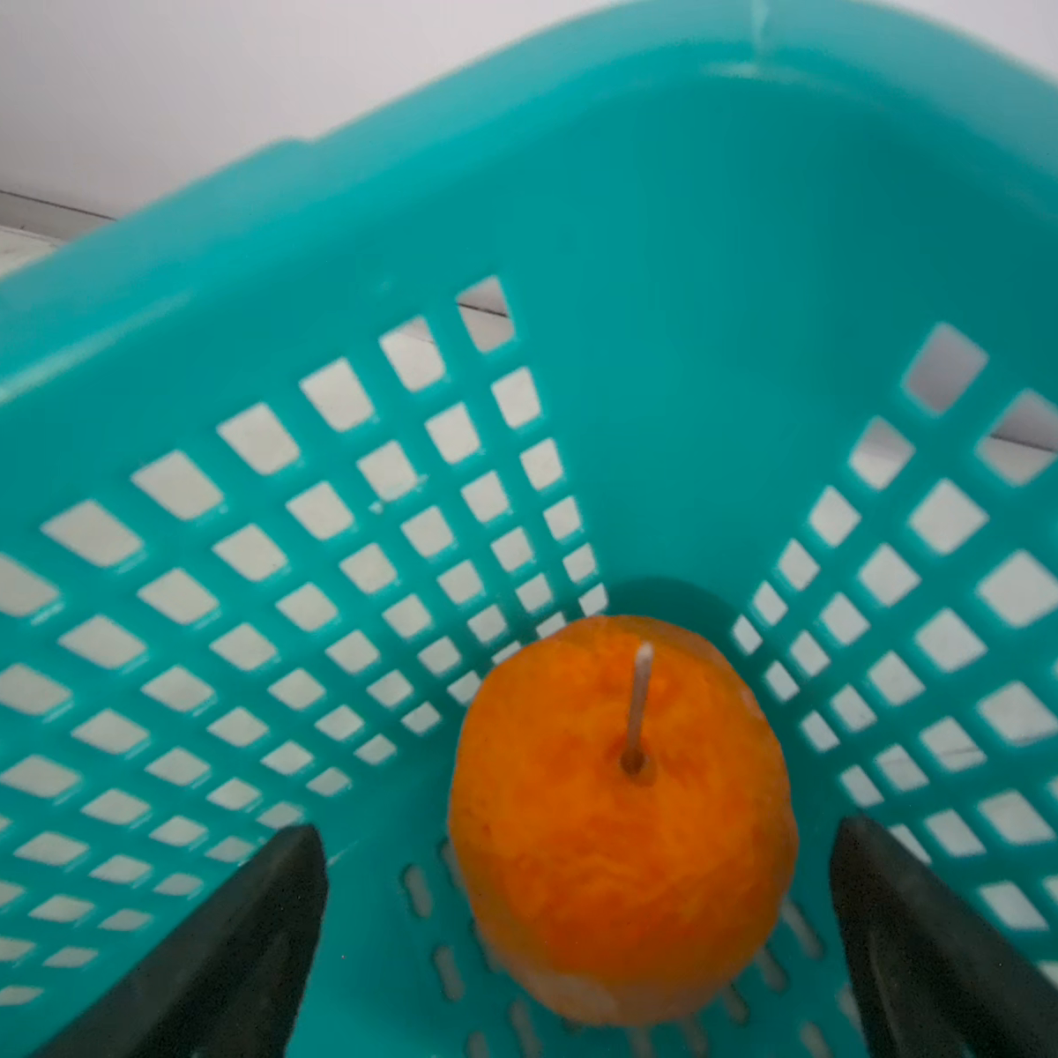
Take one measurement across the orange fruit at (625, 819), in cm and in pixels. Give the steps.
True span ≈ 5.6 cm
Edges: (455, 862), (788, 779)
Span in pixels = √((788 - 455)² + (862 - 779)²) = 343 px
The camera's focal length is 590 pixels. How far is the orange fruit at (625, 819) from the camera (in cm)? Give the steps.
Depth = focal length × true span / span in pixels = 590 × 5.6 / 343 = 9.6 cm
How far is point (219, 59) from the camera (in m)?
0.180
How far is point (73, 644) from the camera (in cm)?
7.7
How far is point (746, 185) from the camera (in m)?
0.068
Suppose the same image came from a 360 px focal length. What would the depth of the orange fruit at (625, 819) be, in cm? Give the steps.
Depth = focal length × true span / span in pixels = 360 × 5.6 / 343 = 5.9 cm
